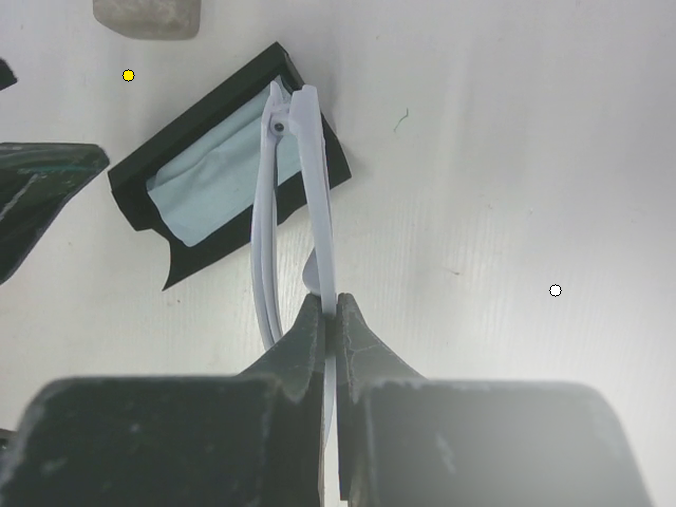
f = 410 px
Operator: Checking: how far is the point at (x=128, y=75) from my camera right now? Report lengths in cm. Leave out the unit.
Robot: 32.0
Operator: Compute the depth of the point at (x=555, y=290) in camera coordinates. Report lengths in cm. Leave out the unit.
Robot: 27.3
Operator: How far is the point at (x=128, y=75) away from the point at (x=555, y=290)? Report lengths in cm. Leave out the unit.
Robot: 35.3
